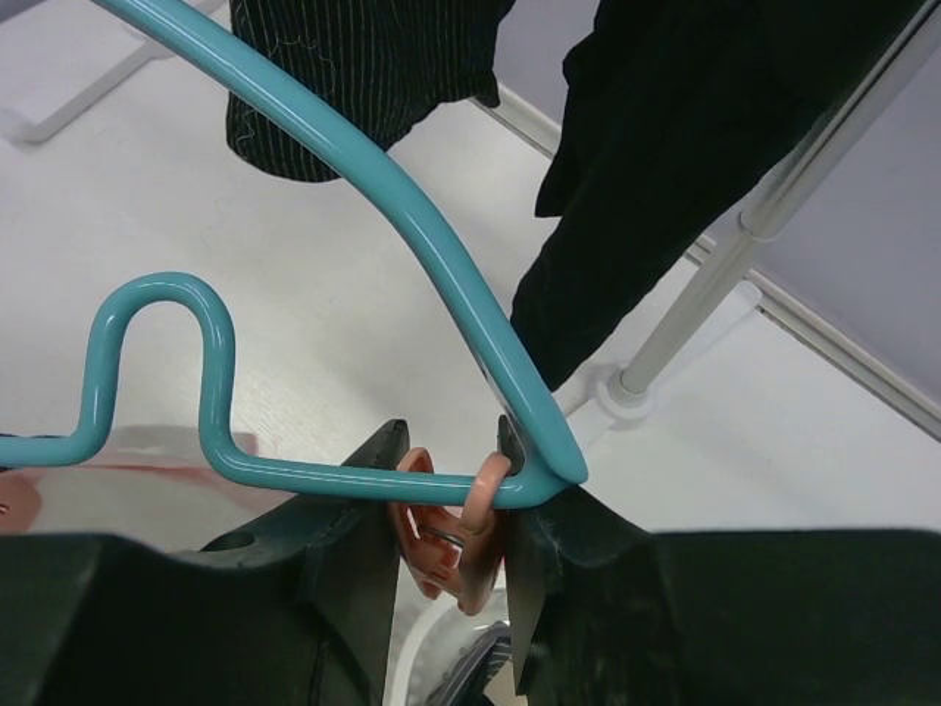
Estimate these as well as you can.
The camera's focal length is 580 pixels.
**Question:** Do you know how far the fingertips are from the orange clip at (452, 552)? In centimeters, please. Answer in JSON.
**Answer:** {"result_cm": 3.8}

